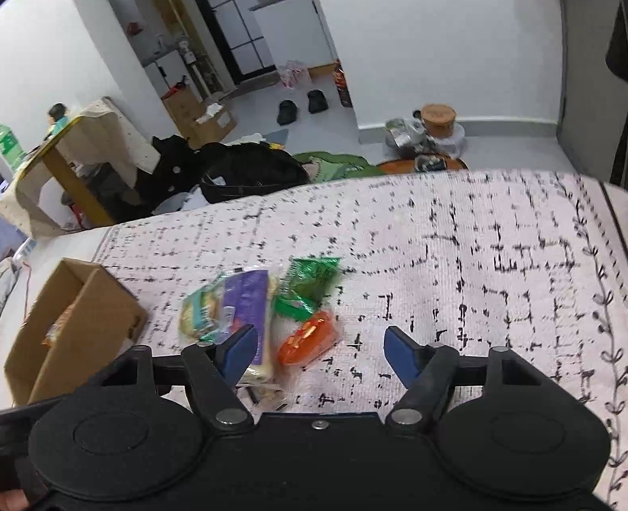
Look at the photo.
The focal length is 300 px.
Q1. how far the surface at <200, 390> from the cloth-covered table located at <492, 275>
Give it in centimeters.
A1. Looks like 21.6 centimeters.

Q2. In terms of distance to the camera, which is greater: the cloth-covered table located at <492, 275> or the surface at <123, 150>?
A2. It's the surface at <123, 150>.

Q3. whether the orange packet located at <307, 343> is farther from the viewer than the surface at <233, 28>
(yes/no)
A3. no

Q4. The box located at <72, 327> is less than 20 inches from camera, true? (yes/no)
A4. yes

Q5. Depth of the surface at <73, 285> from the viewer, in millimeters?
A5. 339 millimeters or so.

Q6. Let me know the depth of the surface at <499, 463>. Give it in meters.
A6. 0.035 meters, roughly.

